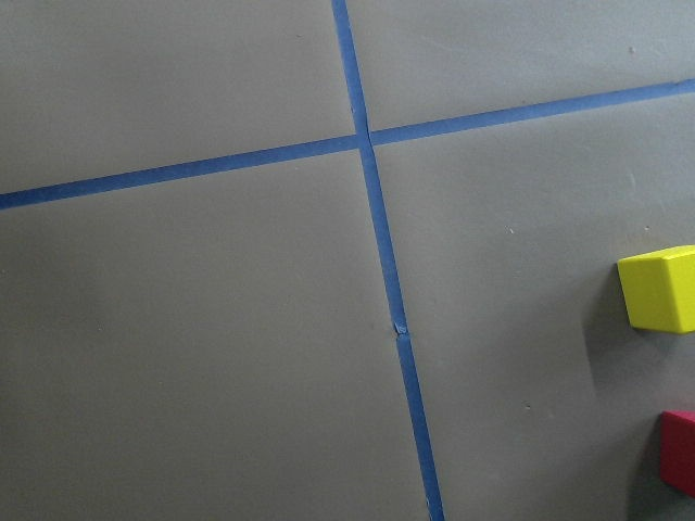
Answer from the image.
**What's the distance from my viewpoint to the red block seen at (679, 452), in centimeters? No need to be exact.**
34 centimeters

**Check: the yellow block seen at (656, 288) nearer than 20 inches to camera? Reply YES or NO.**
YES

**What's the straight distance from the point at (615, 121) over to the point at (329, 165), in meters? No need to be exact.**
0.21 meters

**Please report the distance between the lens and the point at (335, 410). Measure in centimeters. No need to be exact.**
34 centimeters

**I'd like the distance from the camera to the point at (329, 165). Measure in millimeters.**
346 millimeters

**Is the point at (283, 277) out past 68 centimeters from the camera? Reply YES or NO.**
NO

